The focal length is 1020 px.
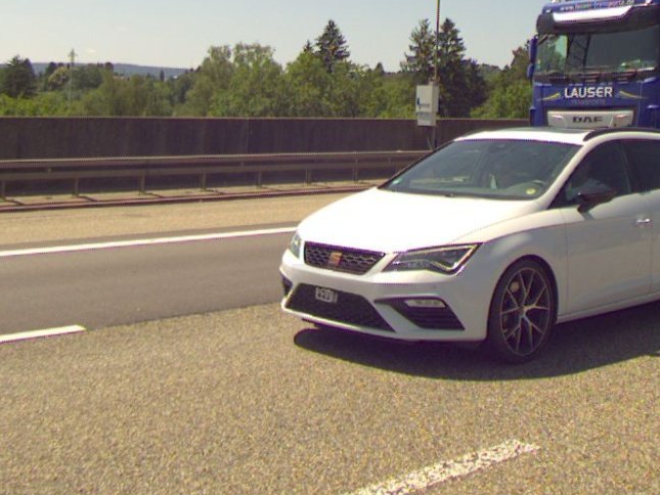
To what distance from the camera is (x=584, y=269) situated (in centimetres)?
686

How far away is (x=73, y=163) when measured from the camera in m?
16.5

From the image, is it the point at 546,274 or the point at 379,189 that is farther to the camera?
the point at 379,189

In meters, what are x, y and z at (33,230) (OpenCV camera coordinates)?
(-3.89, -0.22, 13.19)

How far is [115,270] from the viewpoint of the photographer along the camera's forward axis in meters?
9.70

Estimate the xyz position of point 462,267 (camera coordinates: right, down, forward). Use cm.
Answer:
(77, 10, 608)

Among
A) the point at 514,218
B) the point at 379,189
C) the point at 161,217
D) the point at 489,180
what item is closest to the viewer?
the point at 514,218

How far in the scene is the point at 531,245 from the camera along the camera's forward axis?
641 cm

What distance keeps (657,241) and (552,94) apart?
31.4 feet

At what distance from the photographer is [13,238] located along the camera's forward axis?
1206cm

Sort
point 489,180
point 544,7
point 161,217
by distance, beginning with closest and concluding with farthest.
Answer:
point 489,180 → point 161,217 → point 544,7

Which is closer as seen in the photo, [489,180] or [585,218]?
[585,218]

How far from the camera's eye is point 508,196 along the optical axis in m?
6.78

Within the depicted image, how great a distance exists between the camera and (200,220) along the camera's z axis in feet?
47.7

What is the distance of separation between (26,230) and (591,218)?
8.48 meters

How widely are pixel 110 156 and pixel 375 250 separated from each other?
1155 cm

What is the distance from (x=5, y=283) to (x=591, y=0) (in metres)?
11.0

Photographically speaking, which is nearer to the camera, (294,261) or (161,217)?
(294,261)

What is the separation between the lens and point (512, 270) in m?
6.25

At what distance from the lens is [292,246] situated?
6946 mm

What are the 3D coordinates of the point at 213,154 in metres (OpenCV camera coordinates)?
(-2.14, -1.62, 18.45)

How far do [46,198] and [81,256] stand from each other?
606cm

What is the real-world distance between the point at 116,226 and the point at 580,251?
27.1 feet
